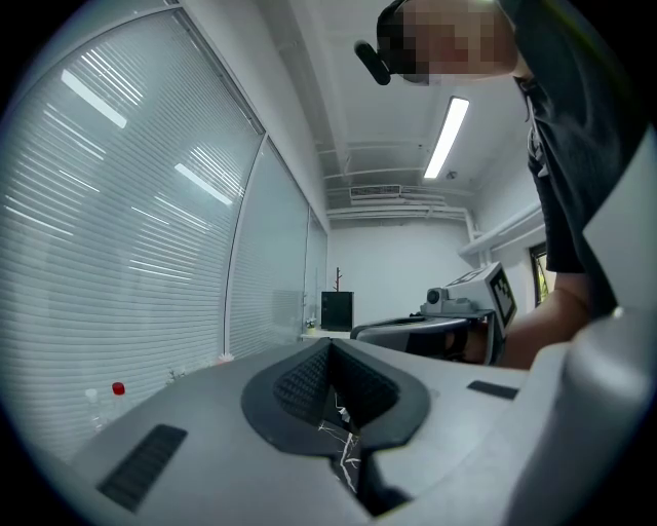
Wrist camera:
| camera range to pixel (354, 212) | 2.78 metres |
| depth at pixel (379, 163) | 2.39 metres |
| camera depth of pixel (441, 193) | 2.58 metres |
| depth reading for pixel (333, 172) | 2.72 metres |
